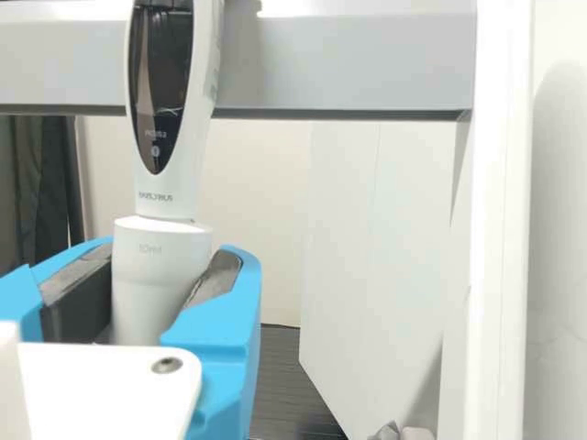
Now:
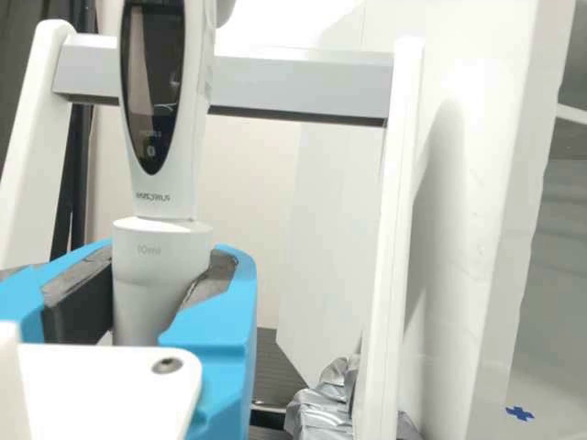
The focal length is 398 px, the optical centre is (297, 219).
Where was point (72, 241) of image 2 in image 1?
[70, 238]
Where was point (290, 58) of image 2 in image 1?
[292, 14]
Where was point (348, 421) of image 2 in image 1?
out of view
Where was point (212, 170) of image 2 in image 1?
[214, 147]
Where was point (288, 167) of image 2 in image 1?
[298, 137]
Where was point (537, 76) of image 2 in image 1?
out of view
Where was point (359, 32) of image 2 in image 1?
out of view
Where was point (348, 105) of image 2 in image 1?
[398, 91]
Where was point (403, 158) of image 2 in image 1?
[506, 182]
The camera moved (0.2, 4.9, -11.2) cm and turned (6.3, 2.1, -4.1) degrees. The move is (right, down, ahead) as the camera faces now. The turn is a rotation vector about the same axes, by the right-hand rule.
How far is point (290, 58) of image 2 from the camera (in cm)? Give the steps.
In image 1: (292, 14)
Lens distortion: small
With the camera's turn undone = (292, 14) rotated by (-6.3, -2.1, 4.1) degrees = (290, 66)
Parallax in y = 66 - 58 = 8 px, too small to triangulate
Depth ≈ 28.7 cm
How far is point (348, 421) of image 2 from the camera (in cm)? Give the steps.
In image 1: out of view, so can't triangulate
Depth ≈ 29.2 cm
